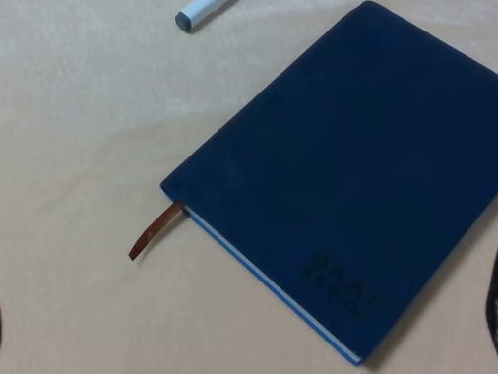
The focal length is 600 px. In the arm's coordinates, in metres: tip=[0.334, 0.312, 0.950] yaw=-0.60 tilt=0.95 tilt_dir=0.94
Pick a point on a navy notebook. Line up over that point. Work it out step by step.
Navy notebook: pixel (355, 183)
Where the gripper would land: below the picture
Gap right in the picture ≈ 0.088 m
Gap up in the picture ≈ 0.127 m
Picture right, in the arm's axes = (cos(yaw), sin(yaw)) = (cos(-0.60), sin(-0.60)) = (0.825, -0.565)
Picture up, in the arm's axes = (-sin(yaw), cos(yaw)) = (0.565, 0.825)
Move = gap right × picture right + gap up × picture up = 0.088 × (0.825, -0.565) + 0.127 × (0.565, 0.825) = (0.144, 0.055) m
New position = tip + move = (0.334, 0.312) + (0.144, 0.055) = (0.478, 0.367) m
Length of the move = √(0.144² + 0.055²) = 0.154 m
Lined up before the move (within 0.02 m)? 0.154 ≥ 0.02, so no
